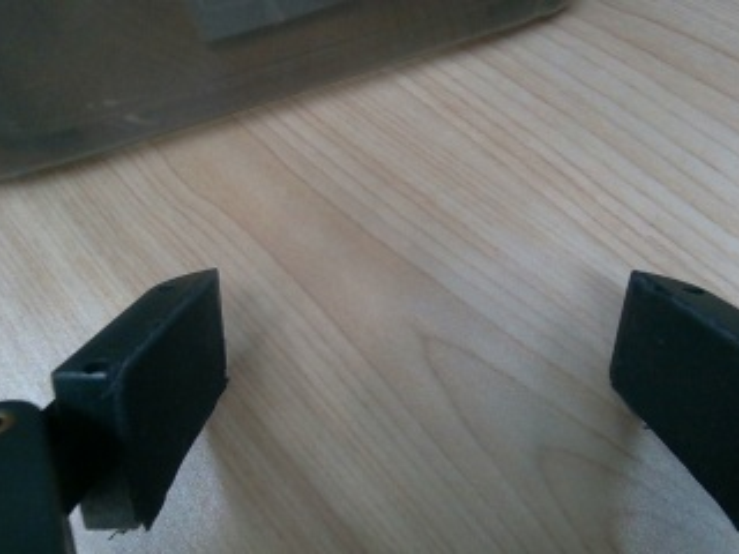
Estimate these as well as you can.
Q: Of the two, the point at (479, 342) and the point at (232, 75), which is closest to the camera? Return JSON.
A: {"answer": "point at (479, 342)"}
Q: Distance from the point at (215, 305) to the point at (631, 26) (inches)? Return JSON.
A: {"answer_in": 5.9}
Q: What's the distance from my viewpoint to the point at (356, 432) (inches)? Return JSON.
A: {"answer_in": 3.8}
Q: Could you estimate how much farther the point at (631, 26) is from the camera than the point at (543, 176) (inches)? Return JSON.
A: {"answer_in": 1.1}
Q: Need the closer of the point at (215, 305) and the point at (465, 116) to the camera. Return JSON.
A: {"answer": "point at (215, 305)"}
